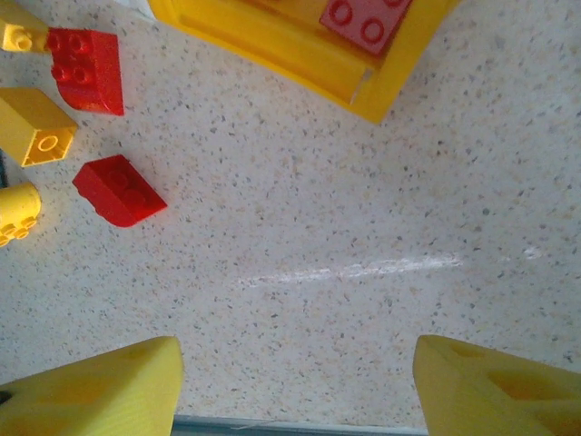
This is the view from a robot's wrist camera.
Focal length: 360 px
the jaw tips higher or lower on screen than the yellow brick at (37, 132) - Lower.
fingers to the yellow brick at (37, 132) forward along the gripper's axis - 5.9 in.
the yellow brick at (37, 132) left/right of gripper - Left.
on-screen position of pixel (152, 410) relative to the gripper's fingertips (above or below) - Below.
